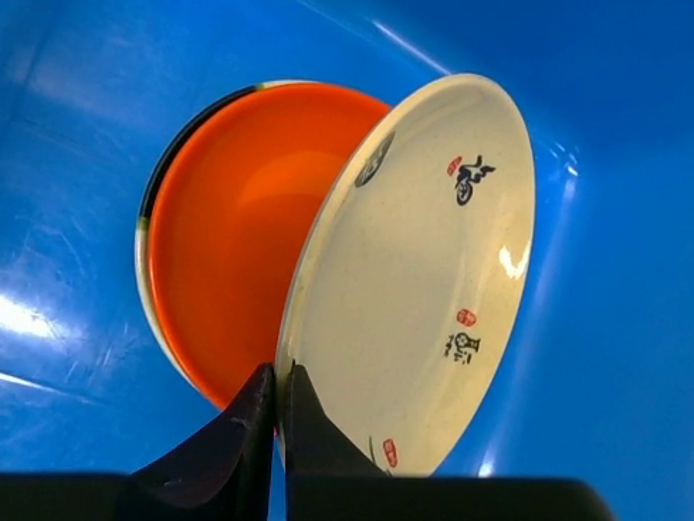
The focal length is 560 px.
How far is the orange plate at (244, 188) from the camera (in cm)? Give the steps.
True span ≈ 12.1 cm
Edges: (177, 357), (304, 84)
Span in the image = sqrt((304 - 177)^2 + (357 - 84)^2) = 301 px
Depth = focal length * true span / span in the image = 560 * 12.1 / 301 = 22.5 cm
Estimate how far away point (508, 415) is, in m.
0.320
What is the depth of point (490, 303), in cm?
22.1
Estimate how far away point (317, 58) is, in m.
0.275
